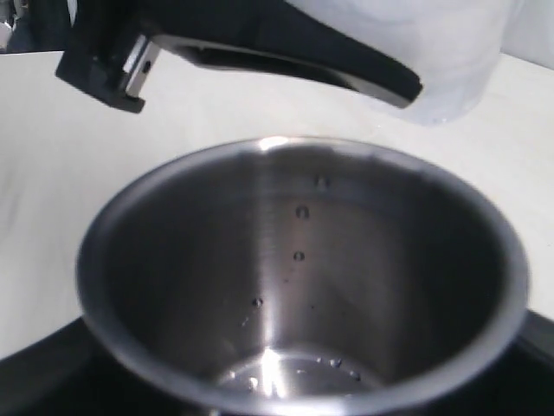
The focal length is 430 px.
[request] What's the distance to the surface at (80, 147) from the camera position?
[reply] About 28.5 cm
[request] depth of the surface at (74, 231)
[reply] About 21.1 cm
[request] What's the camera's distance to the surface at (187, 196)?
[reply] About 9.0 cm
